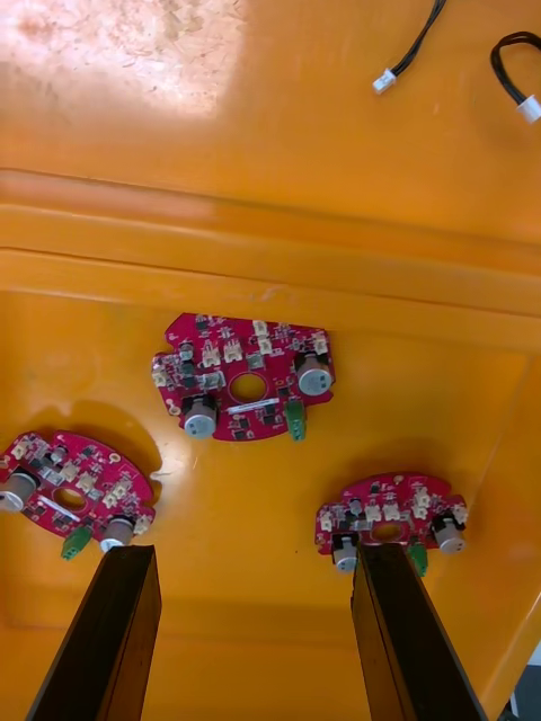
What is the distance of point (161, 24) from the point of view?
178mm

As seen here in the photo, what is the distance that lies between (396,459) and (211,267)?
6.93 inches

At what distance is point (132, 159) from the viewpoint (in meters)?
0.197

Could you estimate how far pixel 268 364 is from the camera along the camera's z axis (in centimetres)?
22.8

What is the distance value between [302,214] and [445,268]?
0.252 feet

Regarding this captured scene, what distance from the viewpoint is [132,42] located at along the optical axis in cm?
18.0

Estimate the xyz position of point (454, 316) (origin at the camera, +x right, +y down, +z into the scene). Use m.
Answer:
(0.071, -0.012, 0.161)

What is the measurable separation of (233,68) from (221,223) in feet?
0.253

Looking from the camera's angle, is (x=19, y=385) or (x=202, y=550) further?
(x=202, y=550)

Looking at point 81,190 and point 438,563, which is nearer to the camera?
point 81,190

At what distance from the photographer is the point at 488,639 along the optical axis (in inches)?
10.09

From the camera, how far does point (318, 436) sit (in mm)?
257

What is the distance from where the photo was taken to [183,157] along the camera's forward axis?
0.648 ft

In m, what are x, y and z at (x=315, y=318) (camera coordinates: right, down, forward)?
(0.020, -0.011, 0.160)

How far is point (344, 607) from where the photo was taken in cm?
31.6

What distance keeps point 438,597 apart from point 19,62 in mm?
393

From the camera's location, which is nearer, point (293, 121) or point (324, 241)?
point (324, 241)
